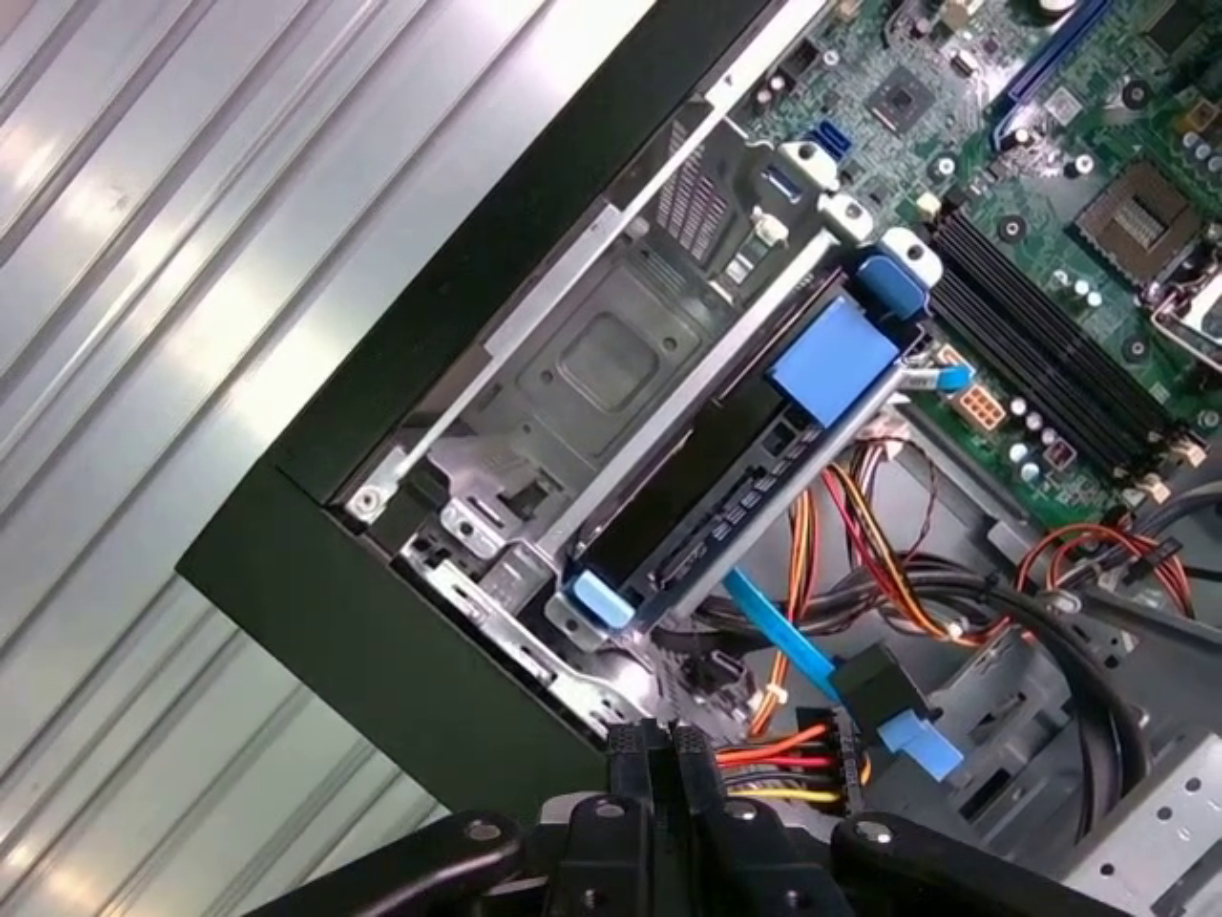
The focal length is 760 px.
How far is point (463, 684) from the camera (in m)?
0.177
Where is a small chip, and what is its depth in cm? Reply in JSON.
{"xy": [902, 100], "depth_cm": 31.1}
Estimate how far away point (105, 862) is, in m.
0.363
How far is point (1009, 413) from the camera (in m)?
0.316
